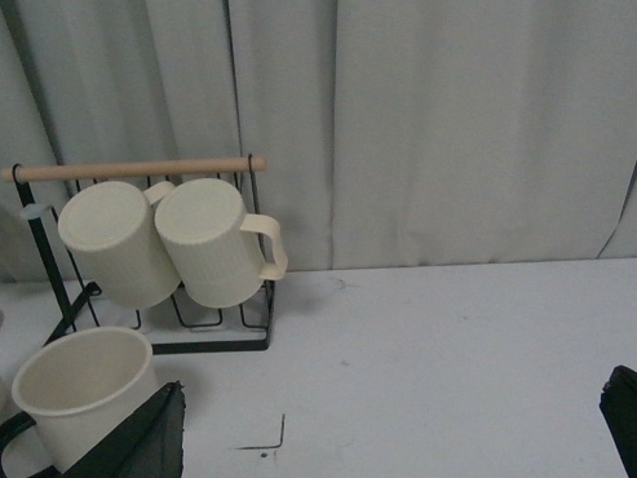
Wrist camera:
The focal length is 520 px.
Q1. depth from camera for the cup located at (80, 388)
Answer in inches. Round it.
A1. around 16 in

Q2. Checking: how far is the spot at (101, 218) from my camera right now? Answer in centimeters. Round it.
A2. around 43 cm

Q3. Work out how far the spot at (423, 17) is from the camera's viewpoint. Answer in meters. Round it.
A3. around 0.48 m

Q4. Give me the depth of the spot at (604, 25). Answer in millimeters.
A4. around 484 mm

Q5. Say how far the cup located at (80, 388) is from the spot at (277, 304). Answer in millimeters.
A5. around 234 mm

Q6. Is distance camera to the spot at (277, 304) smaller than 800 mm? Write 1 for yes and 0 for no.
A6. 1

